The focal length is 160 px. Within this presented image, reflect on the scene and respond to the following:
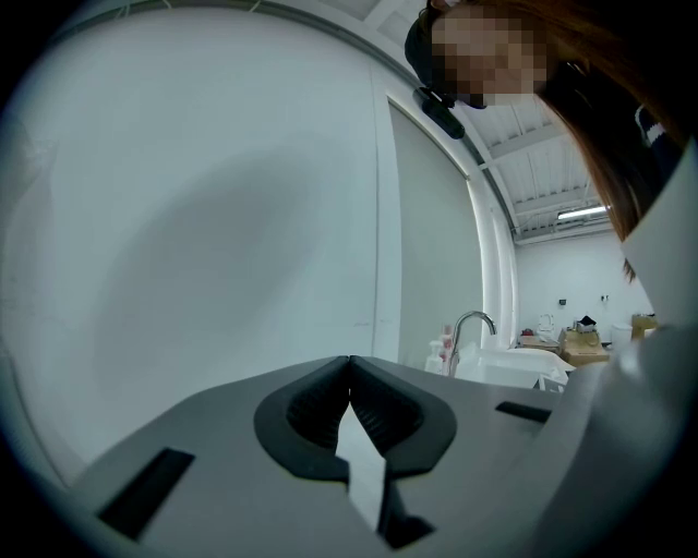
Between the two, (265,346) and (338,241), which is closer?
(265,346)

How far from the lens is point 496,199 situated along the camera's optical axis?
6.930 feet

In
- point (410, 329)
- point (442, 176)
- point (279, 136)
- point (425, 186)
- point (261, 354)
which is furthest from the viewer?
point (442, 176)

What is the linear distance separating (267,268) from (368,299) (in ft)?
0.762

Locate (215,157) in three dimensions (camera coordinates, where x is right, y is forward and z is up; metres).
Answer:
(-0.265, 0.225, 0.237)

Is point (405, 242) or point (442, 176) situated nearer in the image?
point (405, 242)

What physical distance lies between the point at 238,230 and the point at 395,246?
0.386 m

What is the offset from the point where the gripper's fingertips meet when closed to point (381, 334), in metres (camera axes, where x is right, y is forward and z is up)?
(0.072, 0.298, -0.092)

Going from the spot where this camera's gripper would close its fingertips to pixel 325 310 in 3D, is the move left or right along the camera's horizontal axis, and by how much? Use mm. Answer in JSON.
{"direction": "left", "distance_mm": 58}

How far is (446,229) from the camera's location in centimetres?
112.9

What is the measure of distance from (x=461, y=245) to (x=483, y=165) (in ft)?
4.952

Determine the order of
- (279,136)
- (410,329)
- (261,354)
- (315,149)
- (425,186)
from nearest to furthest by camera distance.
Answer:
(261,354), (279,136), (315,149), (410,329), (425,186)

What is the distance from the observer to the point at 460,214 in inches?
53.39

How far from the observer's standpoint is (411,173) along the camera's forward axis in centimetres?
94.6

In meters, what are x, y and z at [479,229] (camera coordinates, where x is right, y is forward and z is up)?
(1.551, 1.641, 0.583)

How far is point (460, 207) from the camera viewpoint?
138.5 centimetres

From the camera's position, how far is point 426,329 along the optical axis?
0.891 meters

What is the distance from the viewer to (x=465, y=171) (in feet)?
5.350

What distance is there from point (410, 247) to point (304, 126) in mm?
723

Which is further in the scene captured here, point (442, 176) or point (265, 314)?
point (442, 176)

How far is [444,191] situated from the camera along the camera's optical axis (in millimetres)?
1206

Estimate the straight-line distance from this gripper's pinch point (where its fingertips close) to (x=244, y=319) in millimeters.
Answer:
235

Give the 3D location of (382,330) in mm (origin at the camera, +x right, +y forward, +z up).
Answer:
(83, 410, -137)

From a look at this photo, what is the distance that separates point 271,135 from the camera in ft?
0.933

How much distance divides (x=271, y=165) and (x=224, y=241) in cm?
18.7

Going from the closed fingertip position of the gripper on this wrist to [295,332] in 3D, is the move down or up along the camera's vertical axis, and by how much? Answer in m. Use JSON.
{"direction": "down", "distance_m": 0.051}

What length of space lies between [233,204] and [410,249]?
80.5 centimetres
